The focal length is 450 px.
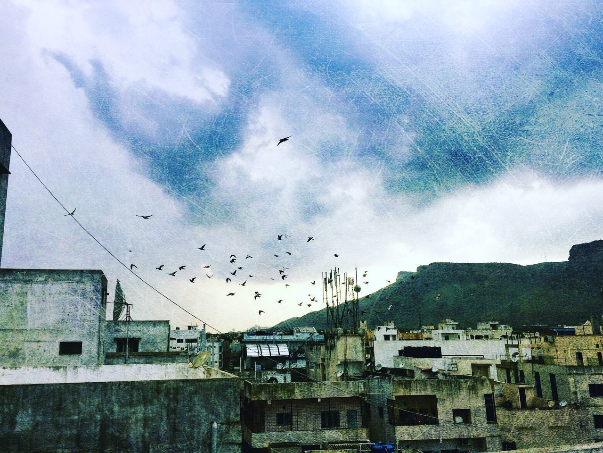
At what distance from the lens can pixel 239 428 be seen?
1165 centimetres

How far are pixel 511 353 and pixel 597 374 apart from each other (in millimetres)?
21106

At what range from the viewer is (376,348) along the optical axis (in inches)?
1930

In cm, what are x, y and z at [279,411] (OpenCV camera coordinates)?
(-135, 1114, 2741)

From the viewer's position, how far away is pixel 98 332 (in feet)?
57.9

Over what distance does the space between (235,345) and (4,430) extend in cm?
6159

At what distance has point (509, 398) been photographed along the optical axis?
31.3 meters

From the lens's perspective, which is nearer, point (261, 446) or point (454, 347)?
point (261, 446)

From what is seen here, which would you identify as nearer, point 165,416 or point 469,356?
point 165,416

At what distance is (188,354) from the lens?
94.1 feet

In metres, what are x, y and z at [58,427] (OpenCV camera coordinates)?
(-5.67, 4.69, 10.59)

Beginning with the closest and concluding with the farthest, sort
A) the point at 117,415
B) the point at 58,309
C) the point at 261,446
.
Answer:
the point at 117,415 < the point at 58,309 < the point at 261,446

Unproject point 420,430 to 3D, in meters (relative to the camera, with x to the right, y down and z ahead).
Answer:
(7.11, 12.17, 27.11)

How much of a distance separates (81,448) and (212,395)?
316cm

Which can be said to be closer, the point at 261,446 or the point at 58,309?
the point at 58,309

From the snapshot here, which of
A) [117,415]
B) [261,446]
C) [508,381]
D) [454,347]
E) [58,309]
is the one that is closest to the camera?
[117,415]

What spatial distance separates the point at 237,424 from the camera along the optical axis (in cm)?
1173

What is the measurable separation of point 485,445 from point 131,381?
79.3 ft

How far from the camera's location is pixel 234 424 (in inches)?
460

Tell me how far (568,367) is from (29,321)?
111 feet

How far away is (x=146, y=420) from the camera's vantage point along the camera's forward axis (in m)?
11.2

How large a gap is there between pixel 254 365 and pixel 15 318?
41.2 metres

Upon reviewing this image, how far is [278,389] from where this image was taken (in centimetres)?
2689
